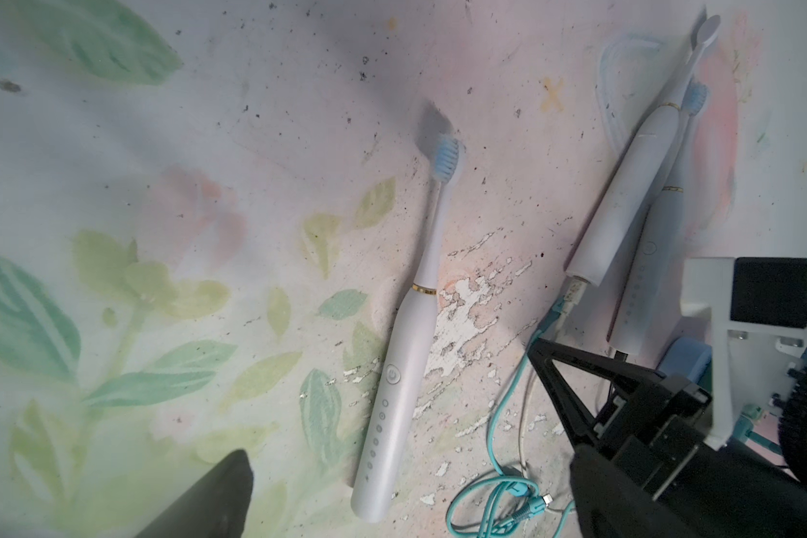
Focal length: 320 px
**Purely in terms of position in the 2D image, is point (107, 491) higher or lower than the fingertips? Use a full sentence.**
Point (107, 491) is lower in the 2D image.

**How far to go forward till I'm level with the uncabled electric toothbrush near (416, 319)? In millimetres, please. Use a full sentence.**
Only counting the approach direction, the uncabled electric toothbrush near (416, 319) is forward of the fingertip plane by 85 millimetres.

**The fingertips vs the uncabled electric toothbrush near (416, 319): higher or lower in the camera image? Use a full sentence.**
The fingertips are lower in the camera image.

